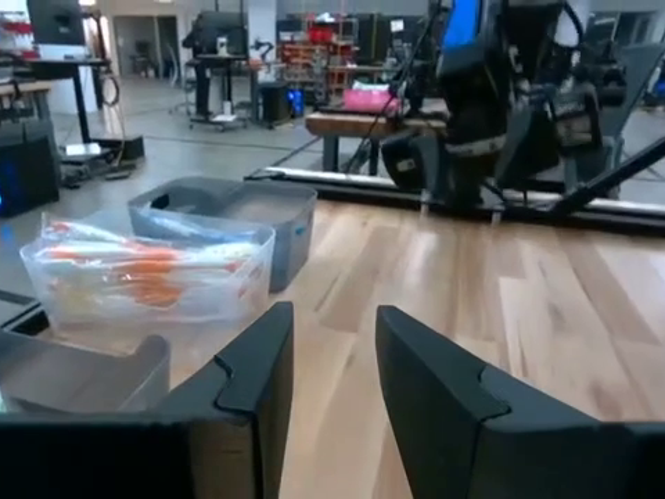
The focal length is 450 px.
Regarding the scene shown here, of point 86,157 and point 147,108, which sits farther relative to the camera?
point 147,108

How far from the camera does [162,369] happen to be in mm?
246

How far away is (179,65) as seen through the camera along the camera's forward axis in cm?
554.2

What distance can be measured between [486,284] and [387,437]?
0.846ft

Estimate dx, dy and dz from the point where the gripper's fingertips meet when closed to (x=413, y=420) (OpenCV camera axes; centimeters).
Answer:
(1.4, 1.1, -2.7)

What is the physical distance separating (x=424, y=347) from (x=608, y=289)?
0.508 meters

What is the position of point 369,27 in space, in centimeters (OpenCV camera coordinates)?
(28.9, -178.9, 364.8)

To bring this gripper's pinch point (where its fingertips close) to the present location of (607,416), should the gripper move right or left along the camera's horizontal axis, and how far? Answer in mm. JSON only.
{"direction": "right", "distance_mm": 192}

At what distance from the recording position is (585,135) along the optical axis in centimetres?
38.6

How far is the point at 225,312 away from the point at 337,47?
4961 millimetres

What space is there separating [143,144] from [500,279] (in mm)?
4726

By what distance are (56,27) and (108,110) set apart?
132.2 cm

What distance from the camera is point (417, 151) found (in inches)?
17.18

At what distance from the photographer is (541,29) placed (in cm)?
41.6

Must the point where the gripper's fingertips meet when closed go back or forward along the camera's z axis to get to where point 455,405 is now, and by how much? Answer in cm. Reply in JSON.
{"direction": "back", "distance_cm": 4.3}

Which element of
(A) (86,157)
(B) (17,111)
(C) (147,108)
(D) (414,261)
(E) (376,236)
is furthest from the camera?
(C) (147,108)

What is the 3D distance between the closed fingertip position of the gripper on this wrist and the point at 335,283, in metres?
0.388

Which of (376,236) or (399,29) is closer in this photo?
(376,236)

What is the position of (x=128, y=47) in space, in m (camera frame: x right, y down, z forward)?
(-2.543, -2.510, 5.381)

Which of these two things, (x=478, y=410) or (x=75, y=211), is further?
(x=75, y=211)

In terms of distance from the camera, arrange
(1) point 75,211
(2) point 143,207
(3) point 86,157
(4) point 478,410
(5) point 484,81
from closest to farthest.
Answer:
(4) point 478,410, (5) point 484,81, (2) point 143,207, (1) point 75,211, (3) point 86,157

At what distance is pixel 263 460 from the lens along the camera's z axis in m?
0.066

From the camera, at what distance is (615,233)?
66.5 cm

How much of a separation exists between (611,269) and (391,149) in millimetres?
310

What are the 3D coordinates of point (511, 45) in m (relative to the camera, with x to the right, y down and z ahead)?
(0.162, -0.185, 0.421)

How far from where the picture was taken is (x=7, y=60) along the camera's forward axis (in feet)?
11.447

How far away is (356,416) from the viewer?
1.044 ft
